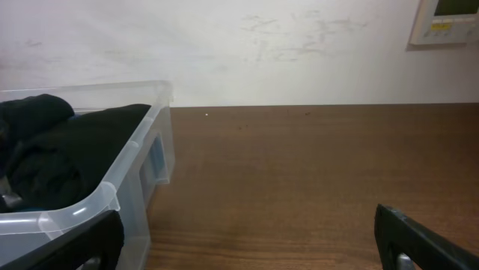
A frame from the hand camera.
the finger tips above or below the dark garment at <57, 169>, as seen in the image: below
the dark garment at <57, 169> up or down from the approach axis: down
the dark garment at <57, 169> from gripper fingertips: 18cm
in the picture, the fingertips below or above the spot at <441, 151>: below
